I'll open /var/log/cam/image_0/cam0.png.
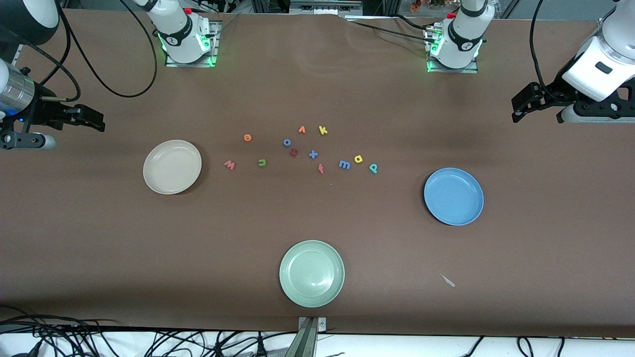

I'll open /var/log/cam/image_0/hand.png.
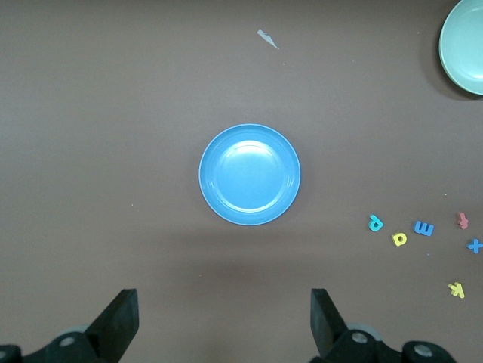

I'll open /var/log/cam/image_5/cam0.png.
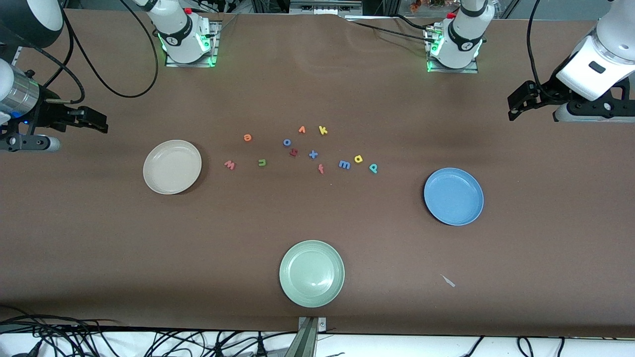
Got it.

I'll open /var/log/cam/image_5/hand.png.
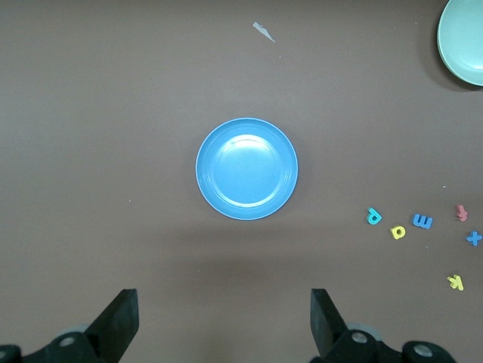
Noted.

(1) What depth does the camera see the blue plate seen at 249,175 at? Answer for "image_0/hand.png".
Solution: 58.5 cm
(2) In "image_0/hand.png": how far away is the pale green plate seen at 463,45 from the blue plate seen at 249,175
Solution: 48.2 cm
